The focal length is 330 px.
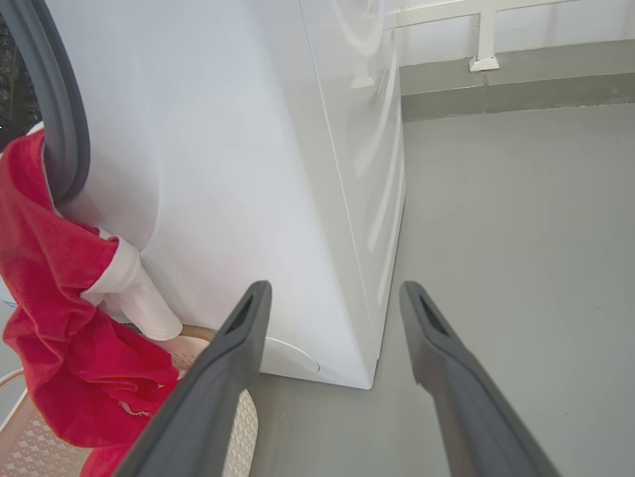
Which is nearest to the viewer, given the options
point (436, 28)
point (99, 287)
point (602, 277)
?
point (99, 287)

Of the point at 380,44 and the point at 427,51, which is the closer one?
the point at 380,44

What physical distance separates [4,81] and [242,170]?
0.578 meters

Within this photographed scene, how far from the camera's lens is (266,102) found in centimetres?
17.5

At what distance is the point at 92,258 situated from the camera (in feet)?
0.886

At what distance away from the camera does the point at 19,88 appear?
537 millimetres

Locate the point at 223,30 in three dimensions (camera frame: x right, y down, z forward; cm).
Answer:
(-4.3, -9.5, 15.7)

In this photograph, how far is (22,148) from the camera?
0.257 meters

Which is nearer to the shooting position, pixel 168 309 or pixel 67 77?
pixel 67 77

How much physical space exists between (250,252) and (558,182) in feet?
2.218

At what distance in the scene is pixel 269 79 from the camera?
168 mm

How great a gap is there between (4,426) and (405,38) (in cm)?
126.5

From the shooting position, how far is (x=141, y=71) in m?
0.185

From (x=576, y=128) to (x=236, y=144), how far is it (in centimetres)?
91.8

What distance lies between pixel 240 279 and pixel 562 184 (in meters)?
0.676

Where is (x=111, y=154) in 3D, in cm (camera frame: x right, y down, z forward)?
(-15.8, -6.4, 25.6)

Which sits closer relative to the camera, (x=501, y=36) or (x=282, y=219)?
(x=282, y=219)

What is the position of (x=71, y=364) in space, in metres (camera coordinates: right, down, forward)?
(-0.238, 0.121, 0.305)

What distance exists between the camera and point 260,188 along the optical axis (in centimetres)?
21.6

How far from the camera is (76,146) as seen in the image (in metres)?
0.261

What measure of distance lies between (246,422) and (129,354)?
0.152 meters

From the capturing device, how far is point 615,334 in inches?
16.01

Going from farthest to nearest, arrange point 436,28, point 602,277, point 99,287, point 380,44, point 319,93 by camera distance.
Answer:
1. point 436,28
2. point 602,277
3. point 380,44
4. point 99,287
5. point 319,93
